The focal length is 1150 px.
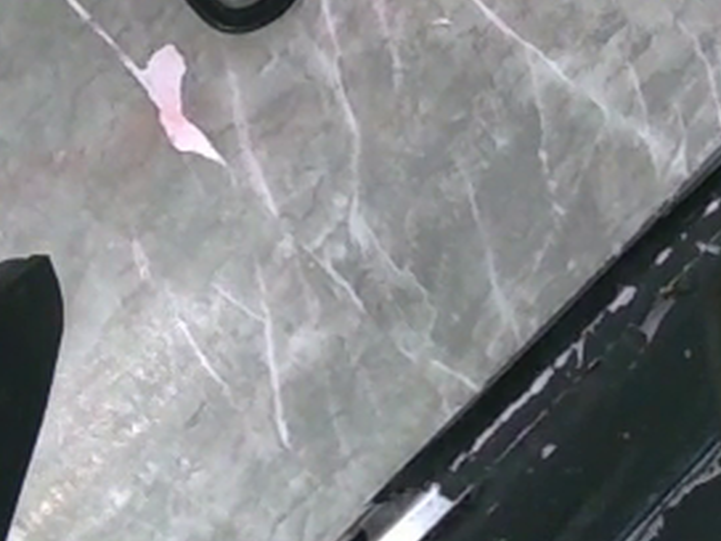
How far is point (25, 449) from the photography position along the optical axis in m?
0.14

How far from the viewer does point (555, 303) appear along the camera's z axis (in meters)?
0.34

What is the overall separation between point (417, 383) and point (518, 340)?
0.108ft

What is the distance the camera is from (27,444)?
0.481 ft

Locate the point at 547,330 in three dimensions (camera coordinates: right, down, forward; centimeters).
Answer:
(5.7, 1.7, 34.6)

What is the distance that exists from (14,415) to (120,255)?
0.16 metres

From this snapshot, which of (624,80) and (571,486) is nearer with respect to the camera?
(624,80)

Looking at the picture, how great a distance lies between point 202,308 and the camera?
30.8cm

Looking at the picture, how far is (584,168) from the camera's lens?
332 millimetres

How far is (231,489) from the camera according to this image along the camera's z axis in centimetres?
32.2

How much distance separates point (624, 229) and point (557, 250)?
0.02 meters

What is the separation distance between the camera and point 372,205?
1.034 feet

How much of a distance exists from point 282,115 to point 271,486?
0.10 metres

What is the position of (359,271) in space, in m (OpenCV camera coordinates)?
(0.000, 0.000, 0.319)

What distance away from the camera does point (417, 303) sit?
326 mm

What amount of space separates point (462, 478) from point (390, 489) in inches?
0.86

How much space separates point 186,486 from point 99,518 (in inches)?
0.93

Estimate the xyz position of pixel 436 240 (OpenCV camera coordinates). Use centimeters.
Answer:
(2.2, -0.9, 32.3)

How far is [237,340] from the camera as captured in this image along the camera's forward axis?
0.31 metres
